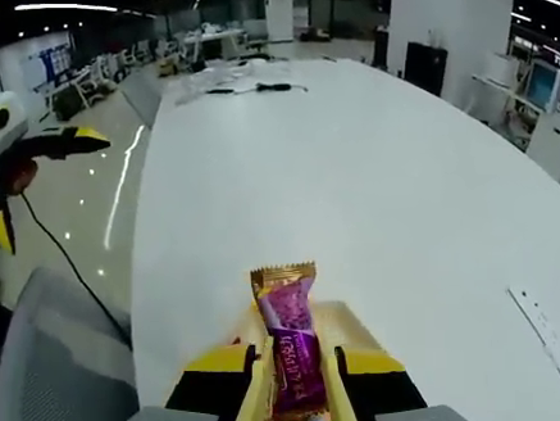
(1) Distance of pixel (265, 186) from camera < 0.8 meters? Yes or no?
Solution: Yes.
(2) Is the camera closer to pixel (447, 57) than to pixel (113, 63)? Yes or no?
Solution: Yes.
(3) Find the depth of pixel (165, 206). A rough figure will do. Tell me briefly.
Solution: Close to 0.5 meters.
(4) How far away from the viewer does pixel (240, 45) sit? A rough figure will do. Tell me briefly.
Solution: Estimated at 4.7 meters.
(5) what is distance between pixel (447, 57) and pixel (165, 206)
A rough figure will do. Tell me briefly.
Solution: Best guess: 2.8 meters.
(6) What is the distance between the camera and pixel (141, 22)? A rough figure will do. Answer in a sentence.
Solution: The camera is 4.3 meters from pixel (141, 22).
(7) Depth estimate for pixel (132, 53), please. A rough figure will do. Tell me briefly.
Solution: Roughly 4.7 meters.
